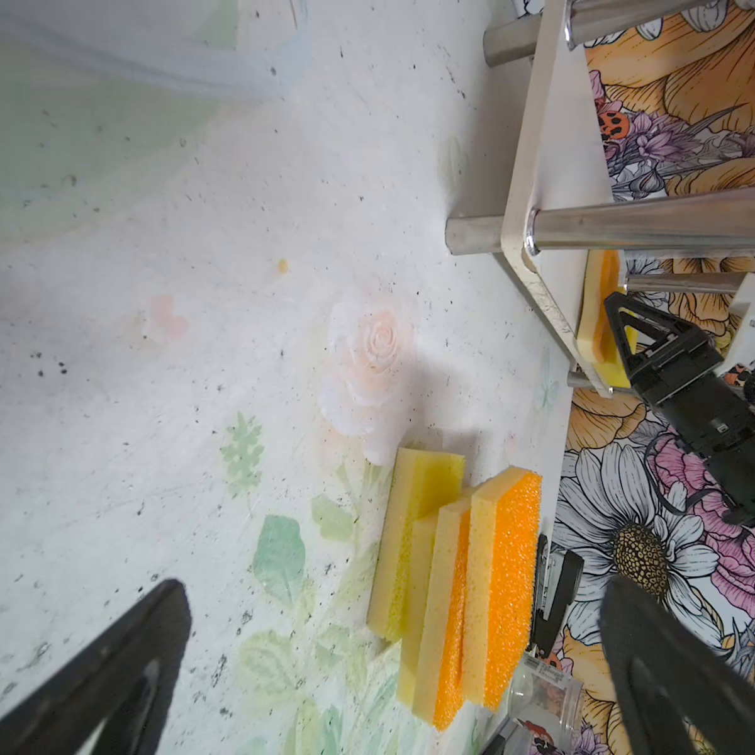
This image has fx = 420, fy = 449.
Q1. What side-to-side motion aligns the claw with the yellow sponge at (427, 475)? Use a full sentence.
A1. For the fingers to line up with the yellow sponge at (427, 475), the hand should shift 1.9 cm right.

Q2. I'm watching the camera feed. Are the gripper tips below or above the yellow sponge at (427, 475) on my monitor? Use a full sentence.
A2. The gripper tips appear below the yellow sponge at (427, 475) in the shot.

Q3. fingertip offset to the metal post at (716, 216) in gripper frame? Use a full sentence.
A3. In the end effector's own frame, reaching the metal post at (716, 216) takes a move of 17.2 cm right, 5.2 cm up and 17.6 cm forward.

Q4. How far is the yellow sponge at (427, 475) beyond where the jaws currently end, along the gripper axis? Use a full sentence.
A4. Looking down the gripper's axis, the fingertips are behind the yellow sponge at (427, 475) by 16.4 cm.

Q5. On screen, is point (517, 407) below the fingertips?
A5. No.

